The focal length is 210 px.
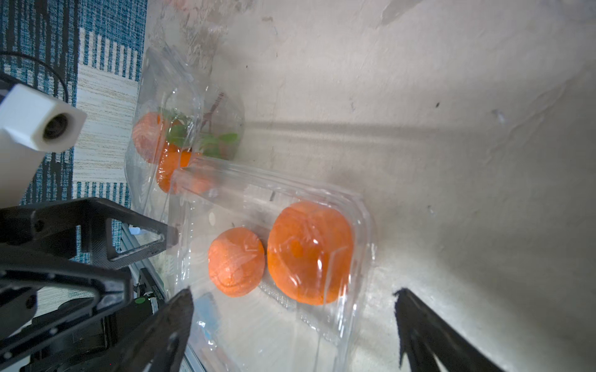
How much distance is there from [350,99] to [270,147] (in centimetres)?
9.0

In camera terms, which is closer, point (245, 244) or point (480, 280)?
point (480, 280)

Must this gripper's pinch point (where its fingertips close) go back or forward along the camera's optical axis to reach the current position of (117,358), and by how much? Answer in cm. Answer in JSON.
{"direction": "back", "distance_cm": 3.5}

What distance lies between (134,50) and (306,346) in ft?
2.265

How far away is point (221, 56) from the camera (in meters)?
0.271

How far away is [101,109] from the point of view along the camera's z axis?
0.502 metres

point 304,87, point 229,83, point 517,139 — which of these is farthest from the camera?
point 229,83

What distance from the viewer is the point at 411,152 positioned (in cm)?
13.4

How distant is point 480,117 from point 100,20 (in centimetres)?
71.1

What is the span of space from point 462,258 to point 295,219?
9.6 centimetres

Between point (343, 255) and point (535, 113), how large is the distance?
115 mm

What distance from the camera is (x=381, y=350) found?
142mm

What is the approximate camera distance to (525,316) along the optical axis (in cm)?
10.0

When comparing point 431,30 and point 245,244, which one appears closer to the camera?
point 431,30

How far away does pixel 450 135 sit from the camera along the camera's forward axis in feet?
0.399

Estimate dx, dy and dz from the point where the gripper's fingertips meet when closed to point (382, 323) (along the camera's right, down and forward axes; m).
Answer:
(0.059, 0.037, 0.047)

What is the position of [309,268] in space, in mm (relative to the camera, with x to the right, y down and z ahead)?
(9, 45, 122)

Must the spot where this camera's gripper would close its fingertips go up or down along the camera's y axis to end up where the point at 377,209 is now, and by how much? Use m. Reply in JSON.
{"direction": "up", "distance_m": 0.035}

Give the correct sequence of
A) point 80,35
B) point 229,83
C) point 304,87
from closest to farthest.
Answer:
point 304,87, point 229,83, point 80,35

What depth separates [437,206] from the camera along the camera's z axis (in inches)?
4.89

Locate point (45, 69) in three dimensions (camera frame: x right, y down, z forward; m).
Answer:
(-0.510, -0.220, 0.428)

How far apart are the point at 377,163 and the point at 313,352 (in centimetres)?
15.4

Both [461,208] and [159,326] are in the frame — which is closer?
[159,326]

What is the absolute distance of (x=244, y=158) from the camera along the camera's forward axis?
9.35 inches

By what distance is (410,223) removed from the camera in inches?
5.24

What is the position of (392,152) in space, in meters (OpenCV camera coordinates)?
(0.067, -0.020, 0.142)

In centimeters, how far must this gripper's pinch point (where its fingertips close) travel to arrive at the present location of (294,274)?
3.1
